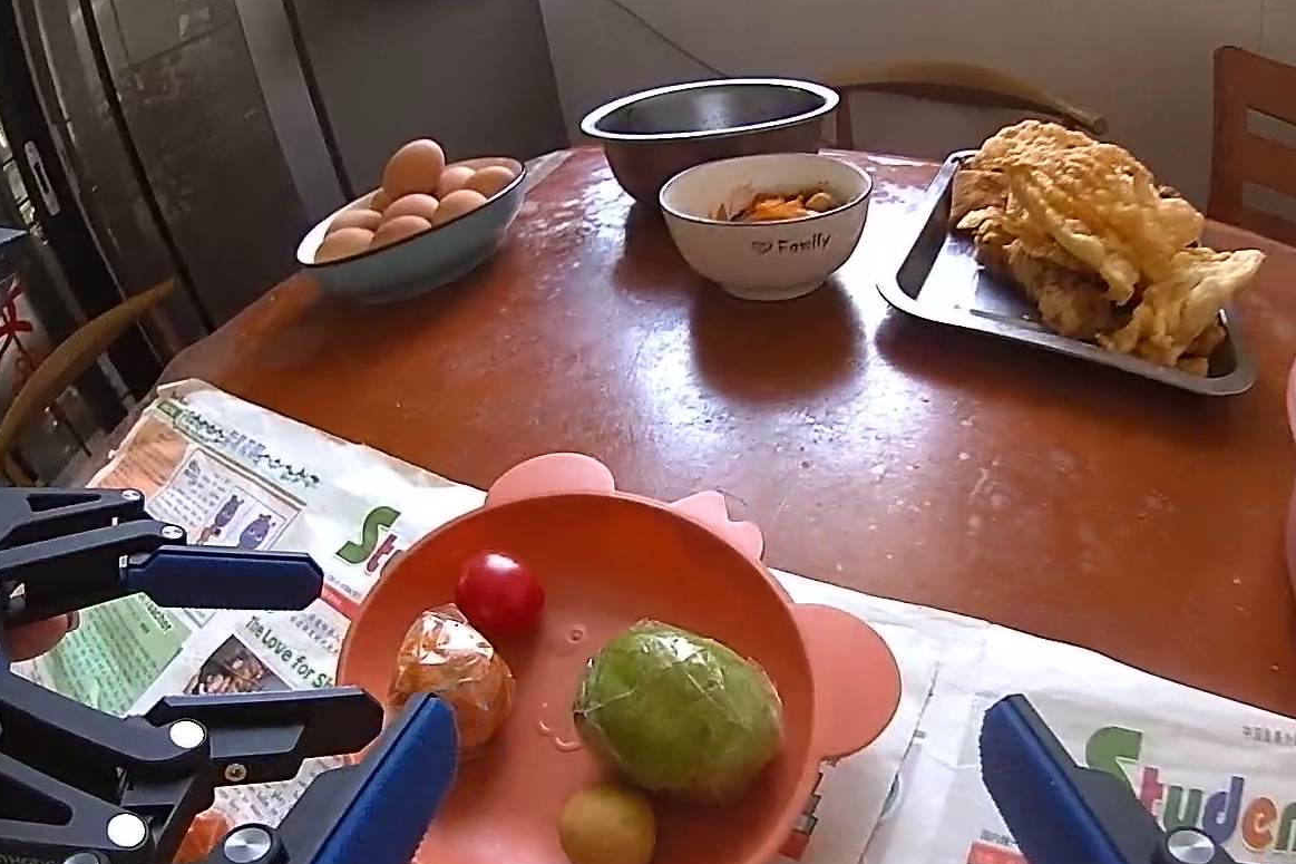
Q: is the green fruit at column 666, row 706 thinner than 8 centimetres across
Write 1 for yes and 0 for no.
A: 1
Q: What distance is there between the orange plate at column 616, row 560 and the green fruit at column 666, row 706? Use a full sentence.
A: Measured point to point, the orange plate at column 616, row 560 and the green fruit at column 666, row 706 are 7.9 centimetres apart.
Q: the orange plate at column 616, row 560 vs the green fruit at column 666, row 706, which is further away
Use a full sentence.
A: In terms of distance to the camera, between the orange plate at column 616, row 560 and the green fruit at column 666, row 706 the larger belongs to the orange plate.
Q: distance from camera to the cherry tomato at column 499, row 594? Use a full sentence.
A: From where the picture was taken, the cherry tomato at column 499, row 594 is about 21.2 centimetres away.
